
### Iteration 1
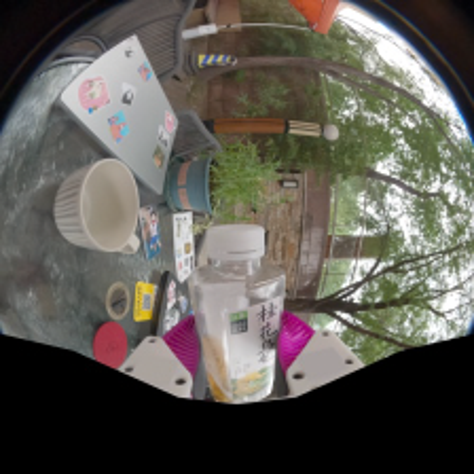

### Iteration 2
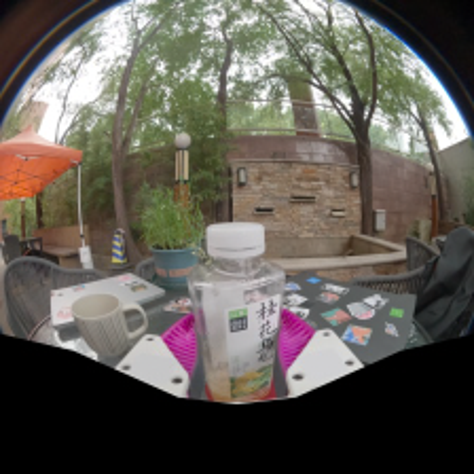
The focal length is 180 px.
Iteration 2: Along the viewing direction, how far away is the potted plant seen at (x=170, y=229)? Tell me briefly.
Depth: 460 millimeters.
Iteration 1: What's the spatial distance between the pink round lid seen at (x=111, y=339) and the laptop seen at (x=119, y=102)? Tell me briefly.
Best guess: 365 millimeters.
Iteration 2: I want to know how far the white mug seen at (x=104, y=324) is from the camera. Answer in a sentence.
It's 168 millimeters away.
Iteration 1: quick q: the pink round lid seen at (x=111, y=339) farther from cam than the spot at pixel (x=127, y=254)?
Nope
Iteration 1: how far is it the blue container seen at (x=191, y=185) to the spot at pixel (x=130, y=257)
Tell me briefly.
Estimated: 210 millimeters.
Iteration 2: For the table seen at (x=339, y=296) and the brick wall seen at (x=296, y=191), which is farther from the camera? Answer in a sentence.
The brick wall is farther.
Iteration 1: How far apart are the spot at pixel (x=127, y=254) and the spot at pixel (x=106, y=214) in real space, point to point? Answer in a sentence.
The distance is about 126 millimeters.
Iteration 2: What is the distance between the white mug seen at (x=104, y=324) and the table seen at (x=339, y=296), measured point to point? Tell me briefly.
Close to 420 millimeters.
